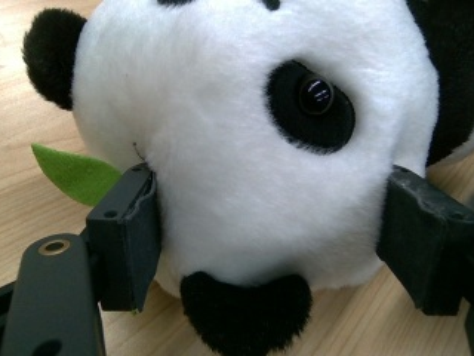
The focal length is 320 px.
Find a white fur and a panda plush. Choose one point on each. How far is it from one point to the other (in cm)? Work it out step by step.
White fur: at (270, 205), depth ≈ 7.3 cm
Panda plush: at (270, 98), depth ≈ 7.0 cm
Offset across the image ≈ 2.4 cm
Depth offset = 7.3 - 7.0 = 0.3 cm
Straight-line distance = √(offset across the image² + depth offset²) = √(2.4² + 0.3²) = 2.4 cm
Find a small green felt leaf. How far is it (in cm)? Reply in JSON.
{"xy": [83, 175], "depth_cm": 10.8}
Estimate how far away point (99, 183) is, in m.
0.110
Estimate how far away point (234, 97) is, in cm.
6.9
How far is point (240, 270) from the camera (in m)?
0.078
